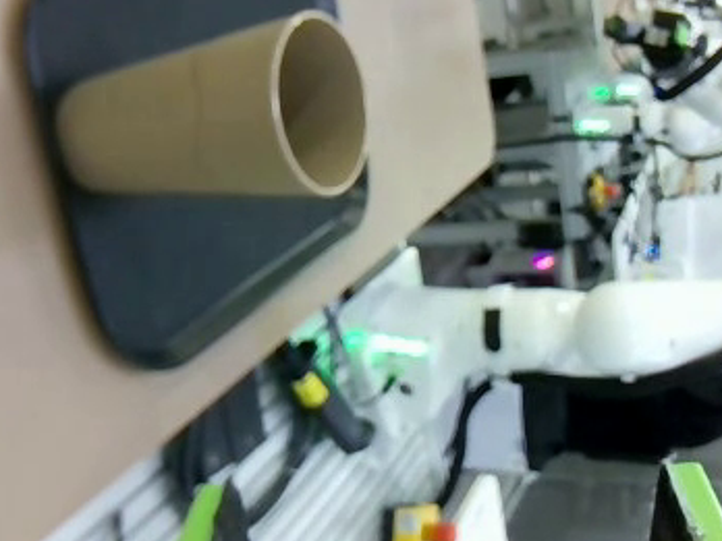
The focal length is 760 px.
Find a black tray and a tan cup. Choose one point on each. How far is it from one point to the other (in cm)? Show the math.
Black tray: at (173, 266), depth ≈ 47.5 cm
Tan cup: at (252, 110), depth ≈ 31.6 cm
Offset in the image plane ≈ 10.9 cm
Depth offset = 47.5 - 31.6 = 15.9 cm
Straight-line distance = sqrt(offset in the image plane^2 + depth offset^2) = sqrt(10.9^2 + 15.9^2) = 19.3 cm
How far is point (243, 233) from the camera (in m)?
0.545
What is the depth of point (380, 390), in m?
0.946
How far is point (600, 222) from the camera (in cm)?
236.2
